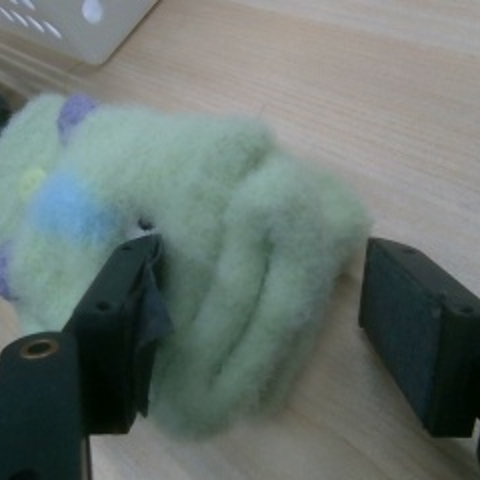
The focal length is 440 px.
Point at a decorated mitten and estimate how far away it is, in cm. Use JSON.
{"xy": [99, 175], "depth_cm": 9.5}
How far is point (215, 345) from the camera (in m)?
0.089
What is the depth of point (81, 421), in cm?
5.2
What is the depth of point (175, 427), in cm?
9.1
